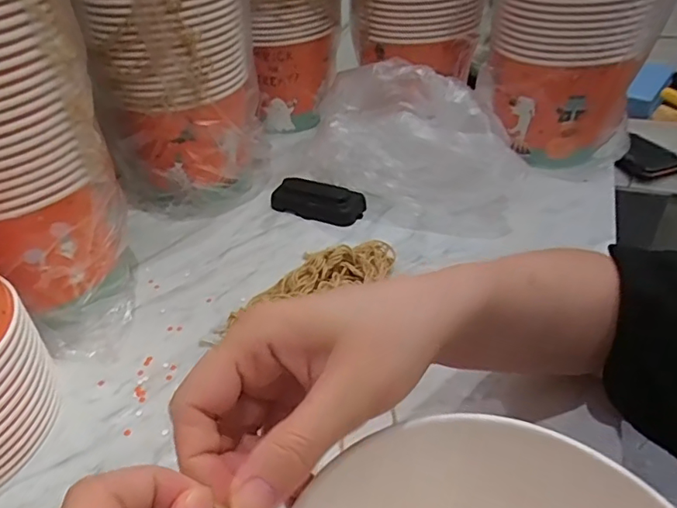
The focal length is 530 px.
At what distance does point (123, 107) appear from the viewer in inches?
21.56

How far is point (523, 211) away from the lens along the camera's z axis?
1.959 feet

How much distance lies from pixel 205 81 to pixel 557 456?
45.9 centimetres

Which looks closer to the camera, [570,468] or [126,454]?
[570,468]

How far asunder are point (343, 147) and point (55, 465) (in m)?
0.402

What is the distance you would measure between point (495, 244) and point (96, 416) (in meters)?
0.412

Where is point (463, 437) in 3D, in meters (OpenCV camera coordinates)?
(0.057, 0.084, 0.248)

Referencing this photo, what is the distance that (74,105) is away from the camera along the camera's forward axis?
1.310 feet

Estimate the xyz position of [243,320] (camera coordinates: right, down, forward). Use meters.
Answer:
(-0.039, 0.027, 0.215)

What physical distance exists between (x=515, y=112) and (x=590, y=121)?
0.080 meters

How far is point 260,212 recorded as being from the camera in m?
0.624

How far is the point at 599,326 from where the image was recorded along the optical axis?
359mm

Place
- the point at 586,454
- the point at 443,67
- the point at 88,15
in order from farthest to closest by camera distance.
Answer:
the point at 443,67 > the point at 88,15 > the point at 586,454

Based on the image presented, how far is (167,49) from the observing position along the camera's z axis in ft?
1.618

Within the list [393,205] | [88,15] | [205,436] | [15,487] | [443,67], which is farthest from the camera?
[443,67]

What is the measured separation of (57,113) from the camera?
0.390 meters

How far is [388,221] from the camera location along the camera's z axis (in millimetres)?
598

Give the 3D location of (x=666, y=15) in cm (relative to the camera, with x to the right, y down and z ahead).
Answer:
(33.9, -24.8, 58.3)

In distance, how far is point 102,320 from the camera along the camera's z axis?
0.472 metres

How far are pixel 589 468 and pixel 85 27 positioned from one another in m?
0.555

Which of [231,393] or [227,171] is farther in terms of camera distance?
[227,171]

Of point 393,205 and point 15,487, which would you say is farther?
point 393,205

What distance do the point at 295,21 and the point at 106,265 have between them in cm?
40.4
